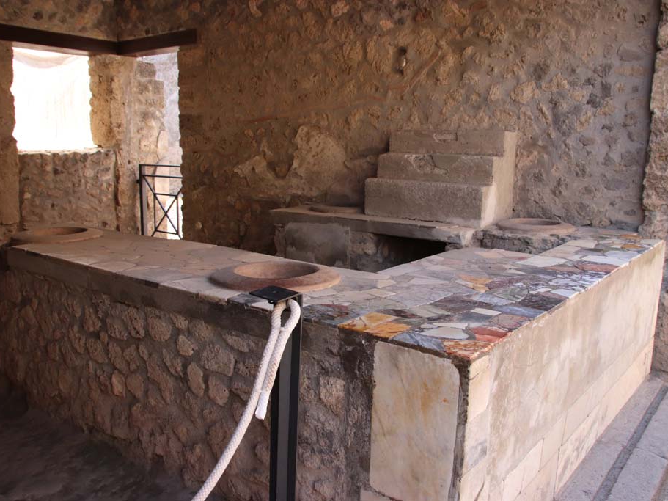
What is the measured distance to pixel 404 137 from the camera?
14.2 feet

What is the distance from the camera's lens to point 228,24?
542cm

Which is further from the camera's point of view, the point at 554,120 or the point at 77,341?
the point at 554,120

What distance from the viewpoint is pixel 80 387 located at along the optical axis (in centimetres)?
287

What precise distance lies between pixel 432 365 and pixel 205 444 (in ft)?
3.71

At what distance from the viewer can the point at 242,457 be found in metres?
2.22

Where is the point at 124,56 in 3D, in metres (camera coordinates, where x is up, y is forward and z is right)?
(2.15, 6.66, -2.33)

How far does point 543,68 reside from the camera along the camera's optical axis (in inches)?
152

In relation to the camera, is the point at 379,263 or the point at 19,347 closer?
the point at 19,347

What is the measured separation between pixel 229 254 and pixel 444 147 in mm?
1784

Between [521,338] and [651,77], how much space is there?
2.44 metres

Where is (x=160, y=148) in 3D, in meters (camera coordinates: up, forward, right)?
(1.24, 7.33, -2.12)

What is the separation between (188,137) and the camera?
598 cm

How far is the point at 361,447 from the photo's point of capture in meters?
1.84

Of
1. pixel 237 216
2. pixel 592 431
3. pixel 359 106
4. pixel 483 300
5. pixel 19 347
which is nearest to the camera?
pixel 483 300

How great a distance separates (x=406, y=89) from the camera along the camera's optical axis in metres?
4.42

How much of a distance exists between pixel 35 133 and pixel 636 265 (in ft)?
27.8

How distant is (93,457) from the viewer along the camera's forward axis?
2.74 m

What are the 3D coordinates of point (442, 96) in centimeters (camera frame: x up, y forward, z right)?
(109, 424, 77)

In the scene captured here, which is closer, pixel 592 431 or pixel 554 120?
pixel 592 431

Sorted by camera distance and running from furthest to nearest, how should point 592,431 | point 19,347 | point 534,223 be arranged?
1. point 534,223
2. point 19,347
3. point 592,431

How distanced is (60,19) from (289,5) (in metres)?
2.41

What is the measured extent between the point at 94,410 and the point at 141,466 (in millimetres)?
385
